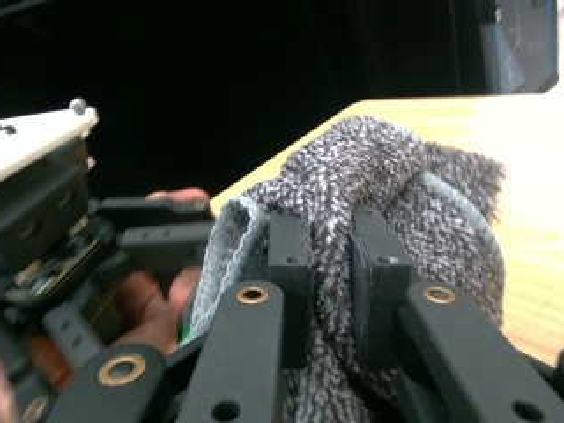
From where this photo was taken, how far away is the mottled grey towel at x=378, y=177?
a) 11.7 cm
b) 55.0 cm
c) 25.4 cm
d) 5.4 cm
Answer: a) 11.7 cm
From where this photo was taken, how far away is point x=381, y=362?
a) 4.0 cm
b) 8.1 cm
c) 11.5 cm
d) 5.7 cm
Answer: b) 8.1 cm
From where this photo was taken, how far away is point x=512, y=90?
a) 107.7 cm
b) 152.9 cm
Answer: b) 152.9 cm
